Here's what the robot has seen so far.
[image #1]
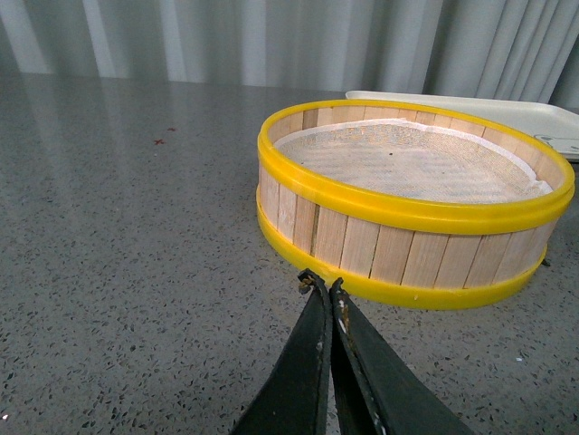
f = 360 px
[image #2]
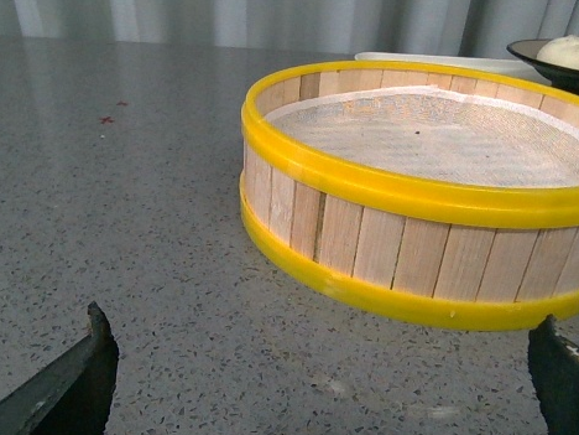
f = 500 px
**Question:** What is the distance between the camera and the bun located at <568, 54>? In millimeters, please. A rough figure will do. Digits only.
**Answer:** 493

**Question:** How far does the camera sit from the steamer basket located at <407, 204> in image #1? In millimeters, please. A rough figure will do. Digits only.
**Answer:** 177

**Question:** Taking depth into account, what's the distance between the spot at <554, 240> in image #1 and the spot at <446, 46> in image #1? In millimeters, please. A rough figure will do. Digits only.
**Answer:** 541

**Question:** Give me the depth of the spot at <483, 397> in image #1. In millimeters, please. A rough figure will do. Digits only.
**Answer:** 161

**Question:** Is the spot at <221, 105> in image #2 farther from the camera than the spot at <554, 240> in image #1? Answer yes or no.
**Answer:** Yes.

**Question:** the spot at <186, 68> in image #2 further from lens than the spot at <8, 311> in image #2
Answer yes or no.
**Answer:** Yes.

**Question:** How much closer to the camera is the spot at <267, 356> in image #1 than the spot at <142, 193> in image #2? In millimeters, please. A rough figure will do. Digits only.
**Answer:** 138

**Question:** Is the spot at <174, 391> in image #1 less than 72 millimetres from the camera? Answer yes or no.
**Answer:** No.

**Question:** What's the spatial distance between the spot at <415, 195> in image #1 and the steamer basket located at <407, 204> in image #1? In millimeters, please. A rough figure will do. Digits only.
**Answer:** 97

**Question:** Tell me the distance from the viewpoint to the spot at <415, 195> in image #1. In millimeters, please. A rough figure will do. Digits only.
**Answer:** 266

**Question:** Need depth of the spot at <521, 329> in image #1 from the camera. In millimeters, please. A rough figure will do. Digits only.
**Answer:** 198

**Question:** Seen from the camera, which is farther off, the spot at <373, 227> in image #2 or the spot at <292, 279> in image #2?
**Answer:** spot at <292, 279> in image #2

